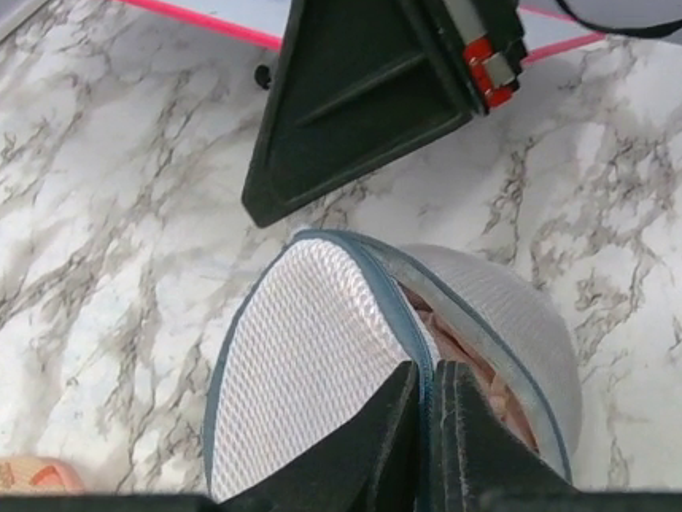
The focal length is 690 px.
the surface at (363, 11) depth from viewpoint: 8 inches
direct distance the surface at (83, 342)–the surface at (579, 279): 13 inches
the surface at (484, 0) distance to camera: 8 inches
